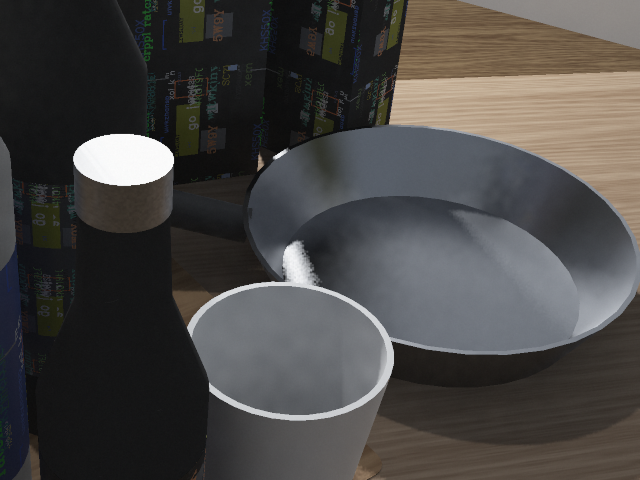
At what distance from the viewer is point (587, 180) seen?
32.07 inches

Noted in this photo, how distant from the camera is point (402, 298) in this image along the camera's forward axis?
66.8 centimetres

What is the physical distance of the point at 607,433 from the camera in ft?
1.95

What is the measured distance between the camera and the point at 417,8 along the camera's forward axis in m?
2.92

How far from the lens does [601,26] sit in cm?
286.1

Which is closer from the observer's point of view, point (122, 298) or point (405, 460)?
point (122, 298)

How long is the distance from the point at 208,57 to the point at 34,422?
27.0cm

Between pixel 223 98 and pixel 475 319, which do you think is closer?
pixel 475 319

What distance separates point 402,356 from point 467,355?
36mm

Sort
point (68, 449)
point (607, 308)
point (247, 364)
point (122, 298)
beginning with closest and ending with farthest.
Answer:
point (122, 298), point (68, 449), point (247, 364), point (607, 308)

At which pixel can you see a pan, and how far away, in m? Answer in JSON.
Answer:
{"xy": [438, 245], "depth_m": 0.718}

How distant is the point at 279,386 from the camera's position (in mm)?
523

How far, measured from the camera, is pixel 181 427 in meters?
0.37

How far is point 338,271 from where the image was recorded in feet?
2.24

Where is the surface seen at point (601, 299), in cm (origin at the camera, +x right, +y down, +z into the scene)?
(16.8, 3.6, 65.9)

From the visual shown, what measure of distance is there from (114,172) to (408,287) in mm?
371

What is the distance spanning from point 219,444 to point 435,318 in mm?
232

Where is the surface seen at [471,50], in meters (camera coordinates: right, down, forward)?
(0.375, -0.469, 2.735)
